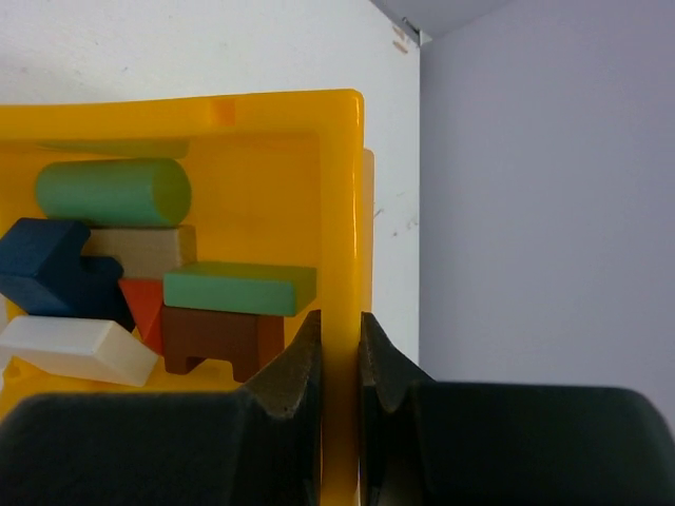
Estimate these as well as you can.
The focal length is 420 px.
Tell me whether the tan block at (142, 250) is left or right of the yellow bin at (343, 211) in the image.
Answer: left
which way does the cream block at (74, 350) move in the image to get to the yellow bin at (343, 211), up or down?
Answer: up
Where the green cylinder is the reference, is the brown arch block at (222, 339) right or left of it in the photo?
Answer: right
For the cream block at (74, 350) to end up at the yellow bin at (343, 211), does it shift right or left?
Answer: right
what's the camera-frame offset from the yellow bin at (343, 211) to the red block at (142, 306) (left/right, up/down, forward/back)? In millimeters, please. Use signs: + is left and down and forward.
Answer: (75, 30, 50)
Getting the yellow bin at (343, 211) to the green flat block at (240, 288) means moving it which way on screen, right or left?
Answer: left
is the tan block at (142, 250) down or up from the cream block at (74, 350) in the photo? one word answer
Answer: up
